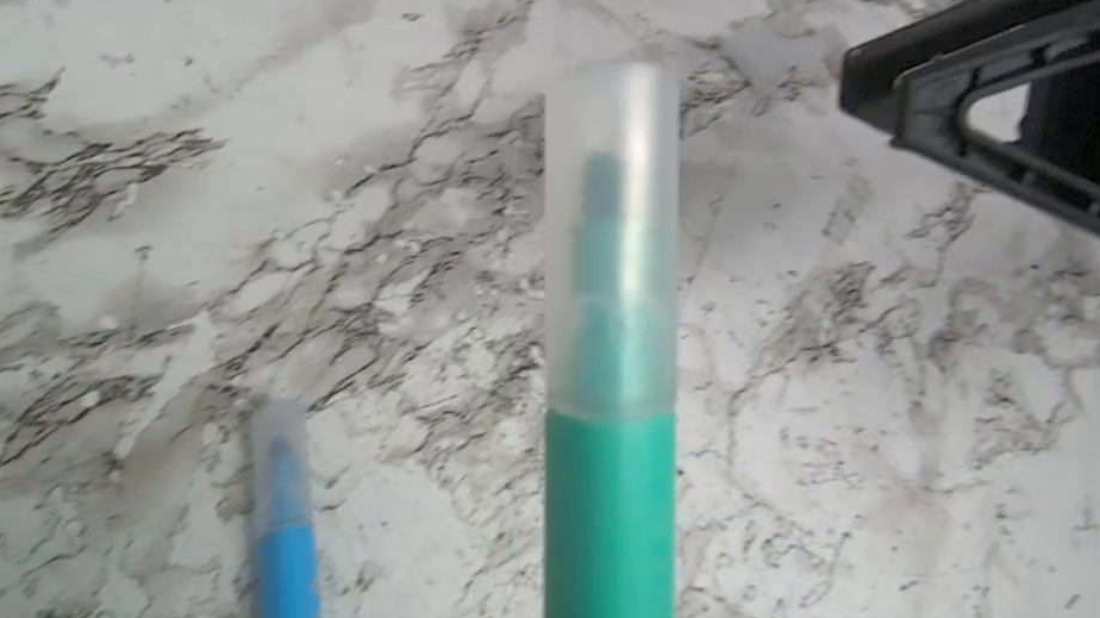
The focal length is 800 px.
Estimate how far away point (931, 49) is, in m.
0.194
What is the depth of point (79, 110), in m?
0.276
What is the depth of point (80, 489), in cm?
21.5
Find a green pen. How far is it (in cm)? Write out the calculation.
Location: (608, 156)
Edges: (545, 490), (674, 490)
Size in the image = 674 - 545 = 129 px
True size ≈ 1.4 cm
Distance from the camera = focal length × true size / size in the image = 800 × 1.4 / 129 = 8.7 cm
